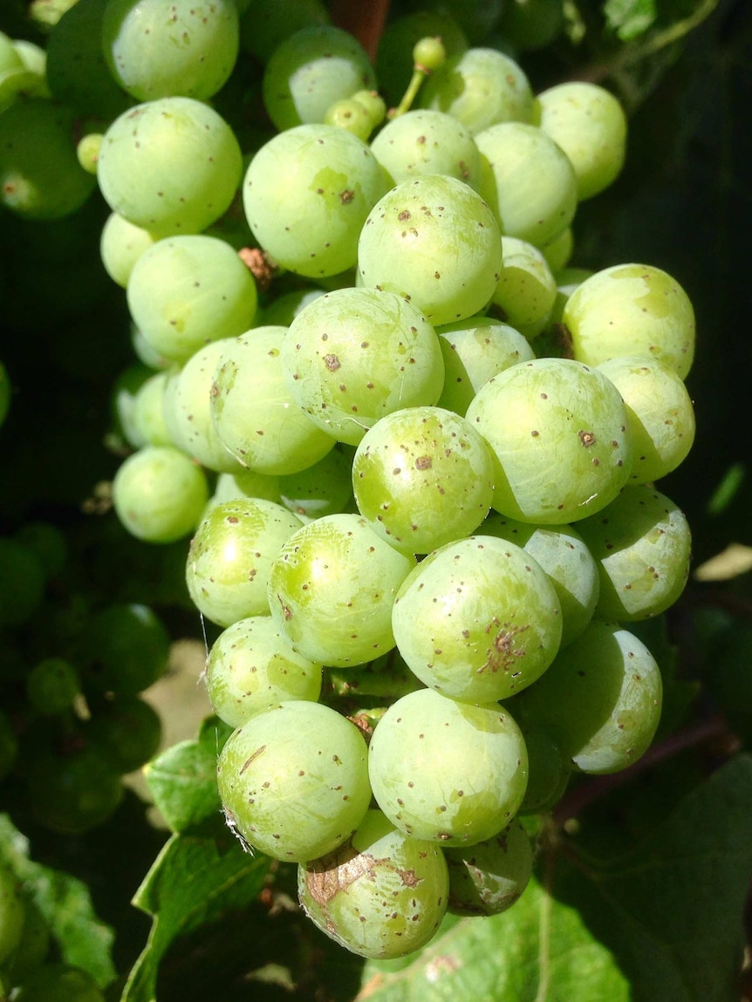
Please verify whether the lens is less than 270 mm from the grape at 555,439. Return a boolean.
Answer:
true
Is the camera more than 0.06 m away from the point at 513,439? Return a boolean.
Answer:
true
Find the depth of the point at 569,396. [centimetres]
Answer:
Its depth is about 12.0 cm.
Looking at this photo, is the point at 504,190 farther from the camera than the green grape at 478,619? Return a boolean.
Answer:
true
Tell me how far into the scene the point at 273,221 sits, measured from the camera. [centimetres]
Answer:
I'd say 13.8 cm.
